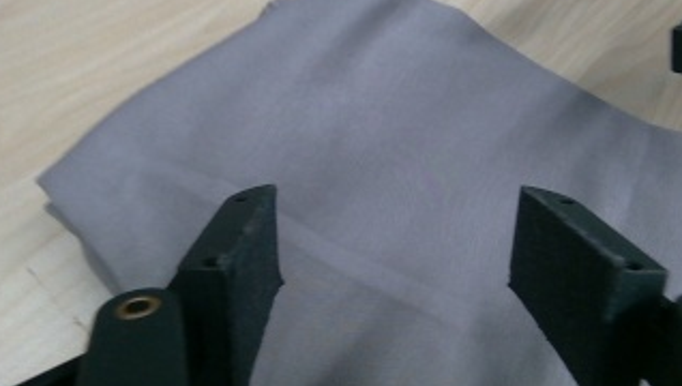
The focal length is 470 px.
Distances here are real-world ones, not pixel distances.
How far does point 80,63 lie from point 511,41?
8.86 inches

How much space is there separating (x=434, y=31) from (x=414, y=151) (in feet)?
0.239

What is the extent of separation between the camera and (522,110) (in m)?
0.231

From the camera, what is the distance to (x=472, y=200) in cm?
20.4

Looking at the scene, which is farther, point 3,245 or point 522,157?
point 522,157

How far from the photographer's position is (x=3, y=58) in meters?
0.216

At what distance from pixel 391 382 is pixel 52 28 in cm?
22.5

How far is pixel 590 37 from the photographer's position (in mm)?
274

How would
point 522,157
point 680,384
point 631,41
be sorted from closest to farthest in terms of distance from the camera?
point 680,384 < point 522,157 < point 631,41

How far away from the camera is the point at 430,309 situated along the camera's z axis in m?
0.177

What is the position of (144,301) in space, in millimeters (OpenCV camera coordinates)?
(-28, 16, 68)

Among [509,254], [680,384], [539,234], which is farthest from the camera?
[509,254]

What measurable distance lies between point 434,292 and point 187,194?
9.9 centimetres

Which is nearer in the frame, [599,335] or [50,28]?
[599,335]

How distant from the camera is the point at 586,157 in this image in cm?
21.4

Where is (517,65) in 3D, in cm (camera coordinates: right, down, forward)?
(9.5, -6.8, 24.5)

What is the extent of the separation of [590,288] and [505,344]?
0.345 feet

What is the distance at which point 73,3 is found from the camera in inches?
9.40

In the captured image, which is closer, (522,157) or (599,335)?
(599,335)

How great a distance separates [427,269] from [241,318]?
0.122 metres

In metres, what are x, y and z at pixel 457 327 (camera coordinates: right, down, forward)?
(0.044, 0.051, 0.174)

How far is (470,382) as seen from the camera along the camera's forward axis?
0.164 metres

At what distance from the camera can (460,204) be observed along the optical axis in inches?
7.96
